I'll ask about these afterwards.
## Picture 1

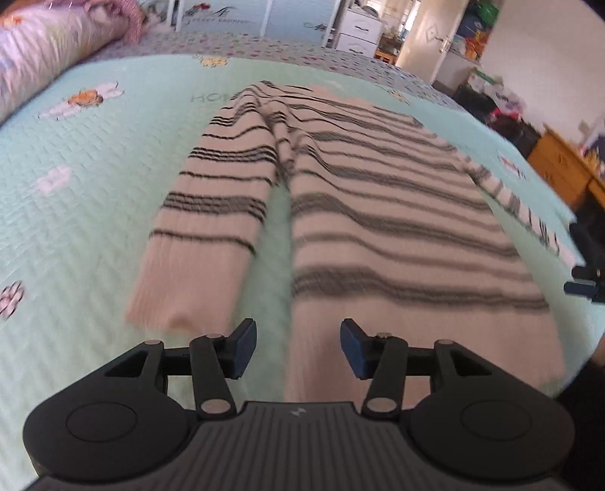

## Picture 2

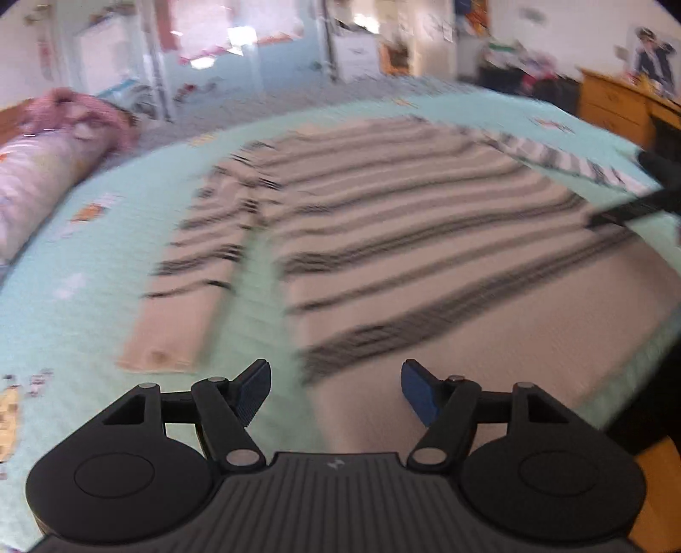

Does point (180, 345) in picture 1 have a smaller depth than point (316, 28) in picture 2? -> Yep
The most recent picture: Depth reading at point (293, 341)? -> 21.2 cm
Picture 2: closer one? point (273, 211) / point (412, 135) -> Point (273, 211)
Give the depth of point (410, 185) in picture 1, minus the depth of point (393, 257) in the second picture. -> 9.9 cm
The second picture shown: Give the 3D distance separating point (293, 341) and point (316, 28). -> 260.8 cm
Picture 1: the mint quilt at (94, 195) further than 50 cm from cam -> Nope
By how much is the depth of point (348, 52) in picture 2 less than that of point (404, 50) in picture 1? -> 57.6 cm
